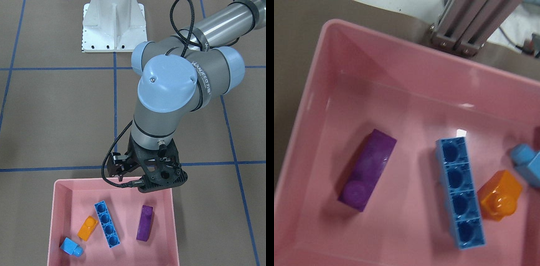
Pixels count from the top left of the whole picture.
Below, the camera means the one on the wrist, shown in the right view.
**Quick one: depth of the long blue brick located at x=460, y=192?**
33.8 cm

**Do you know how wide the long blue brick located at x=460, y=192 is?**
3.4 cm

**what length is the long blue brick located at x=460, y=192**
12.9 cm

